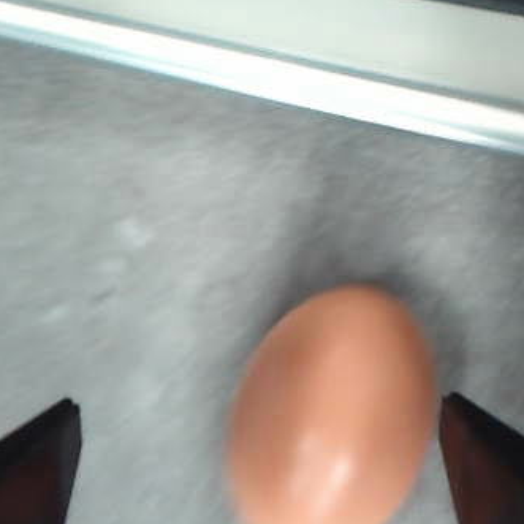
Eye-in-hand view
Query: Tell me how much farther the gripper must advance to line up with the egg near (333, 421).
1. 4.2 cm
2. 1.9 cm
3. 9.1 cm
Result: 2. 1.9 cm
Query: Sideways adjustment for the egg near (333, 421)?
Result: 1.4 cm right
